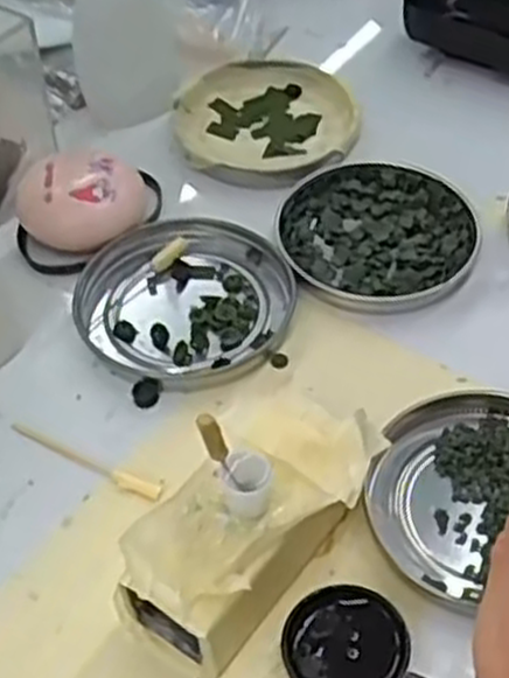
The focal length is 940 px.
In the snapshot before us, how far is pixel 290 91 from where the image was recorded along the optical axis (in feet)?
1.454

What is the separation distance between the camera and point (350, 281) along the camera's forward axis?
36.3cm

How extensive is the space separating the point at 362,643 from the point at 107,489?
9.6cm

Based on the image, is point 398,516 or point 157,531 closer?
point 157,531

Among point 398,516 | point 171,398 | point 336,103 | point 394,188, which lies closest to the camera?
point 398,516

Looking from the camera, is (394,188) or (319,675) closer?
(319,675)

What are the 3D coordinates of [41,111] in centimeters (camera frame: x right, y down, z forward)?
(-8.5, -9.1, 39.1)

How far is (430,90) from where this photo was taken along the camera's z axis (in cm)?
46.0

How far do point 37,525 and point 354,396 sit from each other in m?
0.115

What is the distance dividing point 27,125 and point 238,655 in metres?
0.237

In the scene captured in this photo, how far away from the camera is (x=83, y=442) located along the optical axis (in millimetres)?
320

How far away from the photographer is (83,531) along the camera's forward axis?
297 millimetres

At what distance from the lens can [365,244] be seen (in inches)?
14.72

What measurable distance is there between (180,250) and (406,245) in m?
0.090

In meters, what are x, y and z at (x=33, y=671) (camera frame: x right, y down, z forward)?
(-0.063, 0.095, 0.267)

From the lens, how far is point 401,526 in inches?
11.43

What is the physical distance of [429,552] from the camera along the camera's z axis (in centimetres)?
28.6

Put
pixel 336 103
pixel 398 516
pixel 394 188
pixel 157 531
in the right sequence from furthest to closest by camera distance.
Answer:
pixel 336 103 → pixel 394 188 → pixel 398 516 → pixel 157 531

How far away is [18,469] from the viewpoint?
313mm

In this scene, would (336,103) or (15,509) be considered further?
(336,103)

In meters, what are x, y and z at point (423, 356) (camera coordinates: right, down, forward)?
(0.062, 0.007, 0.339)

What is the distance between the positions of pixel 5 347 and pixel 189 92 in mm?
160

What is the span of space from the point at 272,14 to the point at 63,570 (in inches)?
12.51
